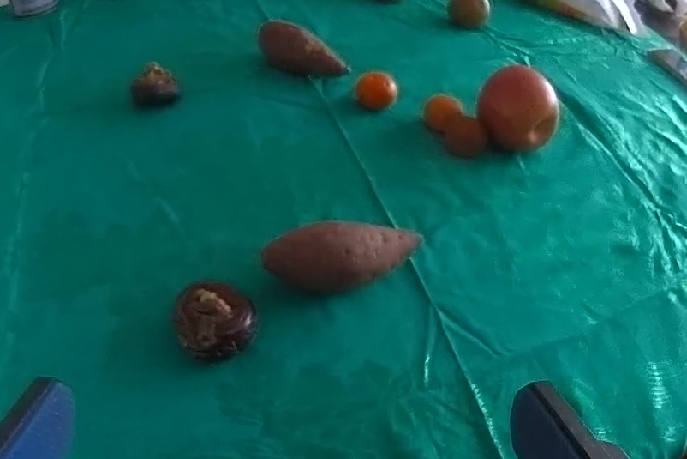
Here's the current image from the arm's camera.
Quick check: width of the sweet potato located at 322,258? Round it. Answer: 4 cm
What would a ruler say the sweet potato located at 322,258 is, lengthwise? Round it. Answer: 8 cm
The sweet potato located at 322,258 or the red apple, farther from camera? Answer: The red apple
